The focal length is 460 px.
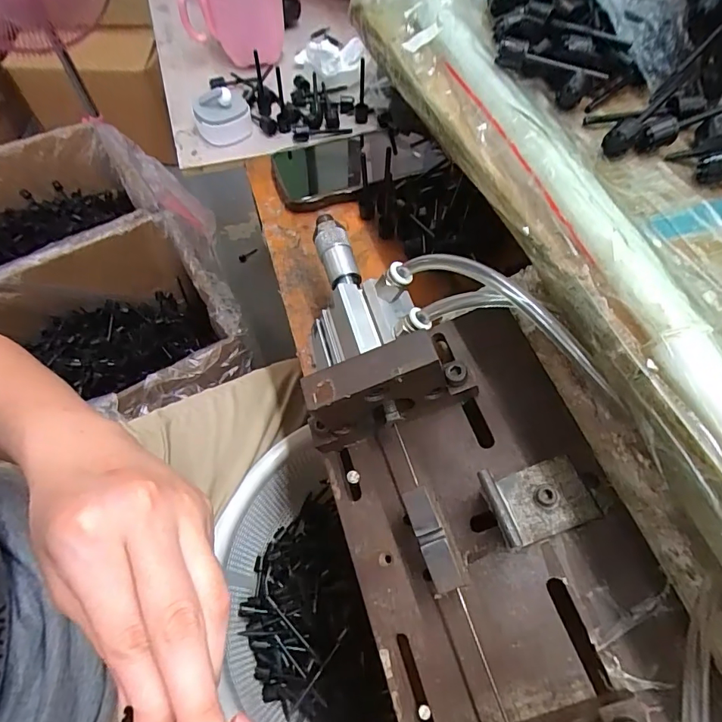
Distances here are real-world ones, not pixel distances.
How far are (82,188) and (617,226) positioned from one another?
108.2 cm

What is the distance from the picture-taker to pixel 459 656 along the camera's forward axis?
0.228 metres

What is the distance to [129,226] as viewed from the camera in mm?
769

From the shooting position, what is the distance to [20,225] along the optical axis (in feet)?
2.945

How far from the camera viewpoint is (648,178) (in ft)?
0.796

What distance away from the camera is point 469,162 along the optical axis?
0.250 meters

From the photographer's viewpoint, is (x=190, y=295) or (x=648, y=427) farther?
(x=190, y=295)

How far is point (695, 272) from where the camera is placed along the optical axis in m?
0.206

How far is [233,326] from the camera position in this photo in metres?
0.665

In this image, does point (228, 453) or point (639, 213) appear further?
point (228, 453)

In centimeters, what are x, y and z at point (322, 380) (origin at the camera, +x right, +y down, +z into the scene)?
(-2.0, 1.0, 23.3)

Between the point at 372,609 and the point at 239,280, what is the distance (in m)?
1.165

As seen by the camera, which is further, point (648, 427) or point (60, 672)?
point (60, 672)

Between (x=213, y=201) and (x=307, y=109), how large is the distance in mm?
933

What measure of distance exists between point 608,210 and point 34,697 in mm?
417

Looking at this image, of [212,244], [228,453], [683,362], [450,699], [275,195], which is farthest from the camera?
[212,244]

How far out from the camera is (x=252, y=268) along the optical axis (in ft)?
4.334

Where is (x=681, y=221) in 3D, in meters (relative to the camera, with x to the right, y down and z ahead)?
(0.158, -0.069, 0.225)

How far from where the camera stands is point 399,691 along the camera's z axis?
230 millimetres

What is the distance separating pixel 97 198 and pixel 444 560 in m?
1.094

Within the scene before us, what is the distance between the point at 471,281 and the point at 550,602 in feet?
0.543

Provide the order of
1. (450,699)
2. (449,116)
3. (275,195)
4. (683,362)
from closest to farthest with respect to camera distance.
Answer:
(683,362)
(450,699)
(449,116)
(275,195)

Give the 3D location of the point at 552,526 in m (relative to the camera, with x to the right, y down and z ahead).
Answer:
(0.099, 0.085, 0.235)
